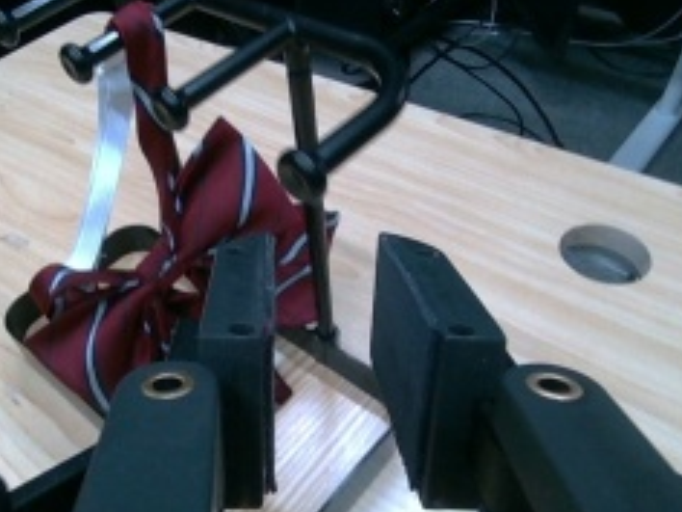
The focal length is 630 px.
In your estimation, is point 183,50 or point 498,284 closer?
point 498,284

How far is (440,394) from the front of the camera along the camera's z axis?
0.08m

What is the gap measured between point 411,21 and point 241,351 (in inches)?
70.83

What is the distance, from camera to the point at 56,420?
303mm

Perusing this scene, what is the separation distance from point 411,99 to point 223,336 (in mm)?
1677

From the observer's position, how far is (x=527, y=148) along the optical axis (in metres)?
0.46

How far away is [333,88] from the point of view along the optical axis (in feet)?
1.71

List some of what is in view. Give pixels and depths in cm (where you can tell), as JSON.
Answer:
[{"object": "bow tie", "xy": [160, 279]}, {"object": "rack", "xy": [299, 56], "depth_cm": 19.1}, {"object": "pale grey ribbon", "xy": [102, 180], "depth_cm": 24.8}]

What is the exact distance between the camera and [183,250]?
10.09 inches

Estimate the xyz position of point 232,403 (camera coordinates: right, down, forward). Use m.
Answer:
(-0.013, 0.018, 0.075)

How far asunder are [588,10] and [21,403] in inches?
79.52

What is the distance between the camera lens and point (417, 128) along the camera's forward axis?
479mm

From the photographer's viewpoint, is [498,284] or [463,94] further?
[463,94]

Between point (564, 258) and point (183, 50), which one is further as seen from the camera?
point (183, 50)

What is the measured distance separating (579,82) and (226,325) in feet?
6.01

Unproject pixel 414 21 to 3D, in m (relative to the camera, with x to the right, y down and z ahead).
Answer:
(0.195, -0.635, 1.742)

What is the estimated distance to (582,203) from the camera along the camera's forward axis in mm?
418

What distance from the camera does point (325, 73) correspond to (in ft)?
5.77
